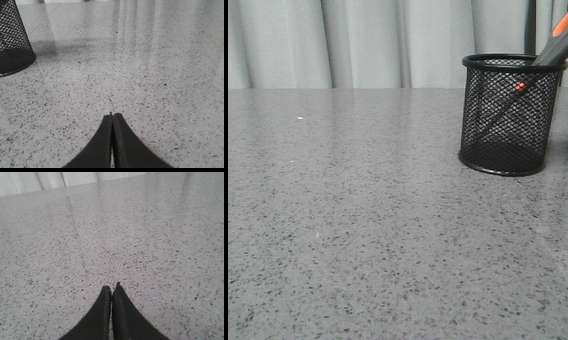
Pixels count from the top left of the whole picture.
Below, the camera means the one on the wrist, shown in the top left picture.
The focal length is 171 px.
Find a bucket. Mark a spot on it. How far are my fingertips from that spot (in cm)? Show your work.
Where the fingertips would meet: at (114, 126), depth ~ 11.7 cm
Bucket: at (13, 42), depth ~ 24.0 cm
Ahead = object depth - fingertip depth = 24.0 - 11.7 = 12.3 cm
Right of the fingertips ~ -13.9 cm
Down from the fingertips ~ -8.4 cm
Total distance = sqrt(ahead**2 + right**2 + down**2) = sqrt(12.3**2 + (-13.9)**2 + (-8.4)**2) = 20.4 cm
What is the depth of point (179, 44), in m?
0.286
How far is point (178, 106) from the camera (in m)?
0.177
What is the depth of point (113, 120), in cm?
10.1
